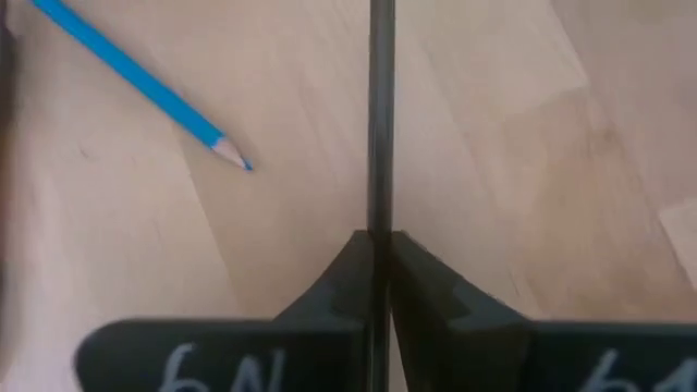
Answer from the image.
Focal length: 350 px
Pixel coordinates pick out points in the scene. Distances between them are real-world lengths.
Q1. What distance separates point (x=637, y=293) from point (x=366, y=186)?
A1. 0.096 meters

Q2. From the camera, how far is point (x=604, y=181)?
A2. 0.118 meters

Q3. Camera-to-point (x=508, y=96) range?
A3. 0.122 meters

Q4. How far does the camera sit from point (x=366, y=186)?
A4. 0.123 meters

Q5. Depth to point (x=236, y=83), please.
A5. 0.128 meters

